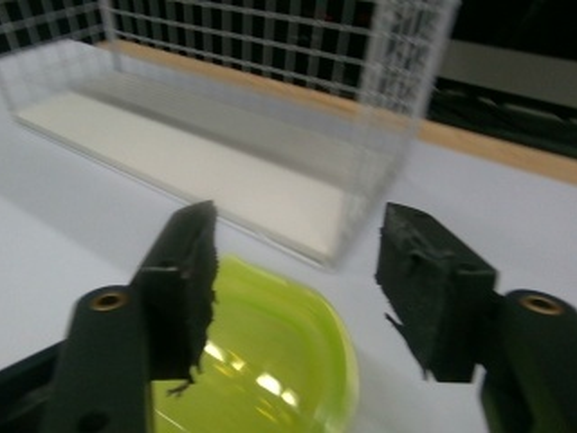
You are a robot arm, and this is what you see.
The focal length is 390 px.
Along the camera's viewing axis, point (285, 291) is 258 mm out.
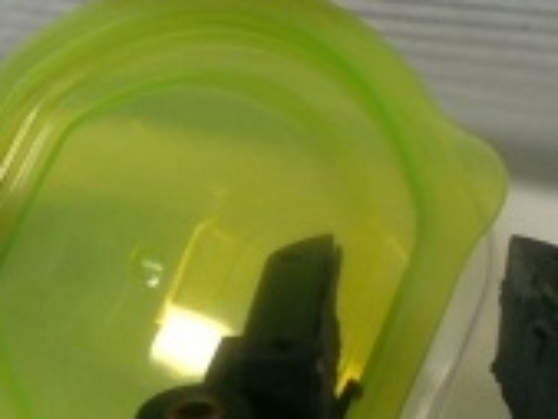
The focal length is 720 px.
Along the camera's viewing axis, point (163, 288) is 127 mm out.
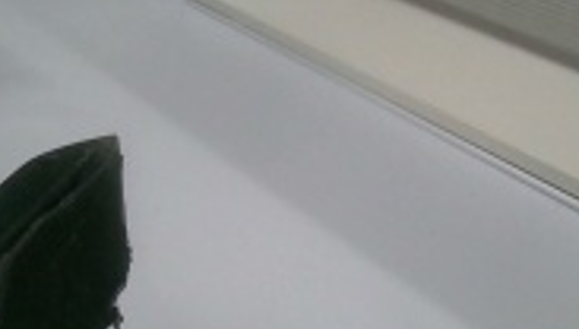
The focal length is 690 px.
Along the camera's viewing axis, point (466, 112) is 321 mm out.
